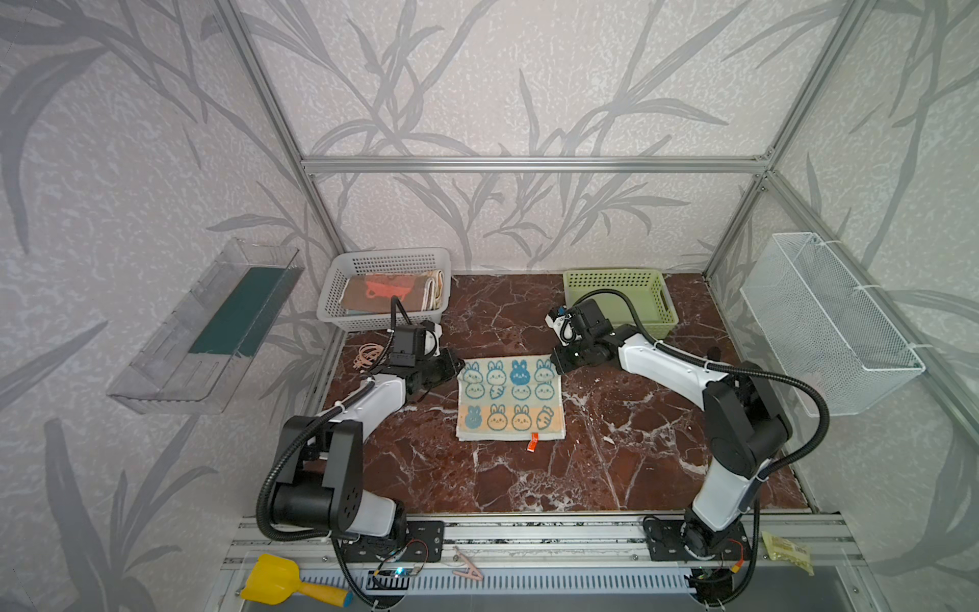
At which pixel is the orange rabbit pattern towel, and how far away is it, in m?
(434, 294), 1.103 m
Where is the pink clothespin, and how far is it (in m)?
(473, 573), 0.715 m
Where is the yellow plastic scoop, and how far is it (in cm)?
(274, 578), 71.9 cm
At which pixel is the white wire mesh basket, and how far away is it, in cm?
(854, 360), 61.4 cm
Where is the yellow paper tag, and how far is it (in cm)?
(775, 547), 74.1 cm
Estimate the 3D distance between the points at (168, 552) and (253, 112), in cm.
85.9
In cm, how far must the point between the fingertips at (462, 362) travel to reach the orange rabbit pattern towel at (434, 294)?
26.9
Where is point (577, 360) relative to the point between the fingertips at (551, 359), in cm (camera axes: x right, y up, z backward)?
4.3, 1.5, 12.4
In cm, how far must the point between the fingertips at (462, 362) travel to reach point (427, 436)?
19.3
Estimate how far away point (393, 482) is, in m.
0.837
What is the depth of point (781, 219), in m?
0.969
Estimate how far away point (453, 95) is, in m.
0.865
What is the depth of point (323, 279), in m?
1.104
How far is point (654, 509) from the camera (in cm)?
79.9
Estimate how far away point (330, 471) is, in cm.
44.6
